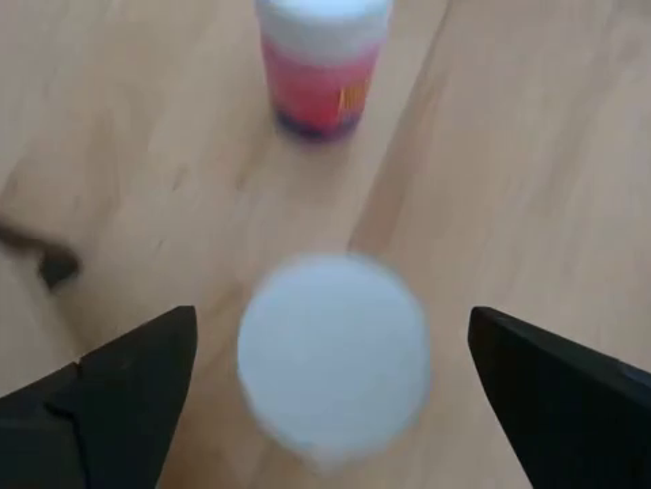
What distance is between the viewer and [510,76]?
0.190m

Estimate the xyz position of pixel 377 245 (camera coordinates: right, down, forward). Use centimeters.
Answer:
(2.0, 0.0, 17.3)

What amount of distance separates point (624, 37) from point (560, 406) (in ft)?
0.614

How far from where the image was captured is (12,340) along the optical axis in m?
0.115

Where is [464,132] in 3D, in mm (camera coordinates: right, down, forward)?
(57, -46, 184)

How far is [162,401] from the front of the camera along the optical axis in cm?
8.3

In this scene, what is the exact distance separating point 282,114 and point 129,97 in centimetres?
6.9

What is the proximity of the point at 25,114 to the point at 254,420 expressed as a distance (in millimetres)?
156

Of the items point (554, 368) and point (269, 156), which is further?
point (269, 156)

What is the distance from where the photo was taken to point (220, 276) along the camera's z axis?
16.8cm

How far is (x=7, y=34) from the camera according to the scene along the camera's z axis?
18.3cm

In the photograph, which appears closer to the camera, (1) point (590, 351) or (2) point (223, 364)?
(1) point (590, 351)

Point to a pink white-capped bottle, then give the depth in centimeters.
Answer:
[326, 61], 12.5 centimeters

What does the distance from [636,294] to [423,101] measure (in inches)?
4.38

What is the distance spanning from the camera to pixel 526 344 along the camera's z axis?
0.086m

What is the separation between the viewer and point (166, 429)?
3.36 inches

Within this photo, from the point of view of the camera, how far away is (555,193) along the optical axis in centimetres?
18.1
